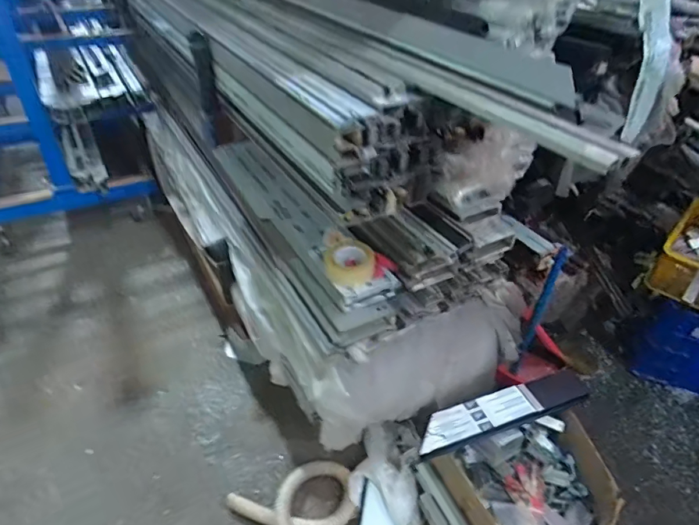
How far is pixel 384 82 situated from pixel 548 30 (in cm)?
38.8

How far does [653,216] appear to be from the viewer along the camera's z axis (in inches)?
83.13

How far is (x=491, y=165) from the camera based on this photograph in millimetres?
935

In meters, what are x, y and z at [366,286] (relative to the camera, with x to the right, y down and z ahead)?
(0.040, 0.058, 1.084)

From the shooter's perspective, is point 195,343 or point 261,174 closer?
point 261,174

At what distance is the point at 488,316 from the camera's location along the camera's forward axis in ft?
4.422

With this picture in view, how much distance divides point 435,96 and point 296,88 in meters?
0.281

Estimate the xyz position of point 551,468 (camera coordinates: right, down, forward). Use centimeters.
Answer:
(65.3, 66.6, 145.5)

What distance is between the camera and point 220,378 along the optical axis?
1.858 m

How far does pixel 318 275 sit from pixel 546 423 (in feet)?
3.206

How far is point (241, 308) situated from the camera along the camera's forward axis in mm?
1632

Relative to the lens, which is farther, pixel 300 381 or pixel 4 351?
pixel 4 351

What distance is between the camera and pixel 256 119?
1.168m

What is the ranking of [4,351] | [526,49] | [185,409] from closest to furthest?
[526,49]
[185,409]
[4,351]

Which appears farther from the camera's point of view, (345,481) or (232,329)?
(232,329)

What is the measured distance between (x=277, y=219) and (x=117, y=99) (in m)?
1.535

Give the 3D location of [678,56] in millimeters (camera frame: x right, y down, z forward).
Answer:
(772, -483, 1056)

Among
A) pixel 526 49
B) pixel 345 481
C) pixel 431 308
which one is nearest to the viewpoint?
pixel 526 49

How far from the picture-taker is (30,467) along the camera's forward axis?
5.113ft

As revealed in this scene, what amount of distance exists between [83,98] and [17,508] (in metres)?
1.781

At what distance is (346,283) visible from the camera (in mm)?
1070

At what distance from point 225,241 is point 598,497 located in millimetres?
1482

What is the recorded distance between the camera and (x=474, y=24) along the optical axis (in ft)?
3.117
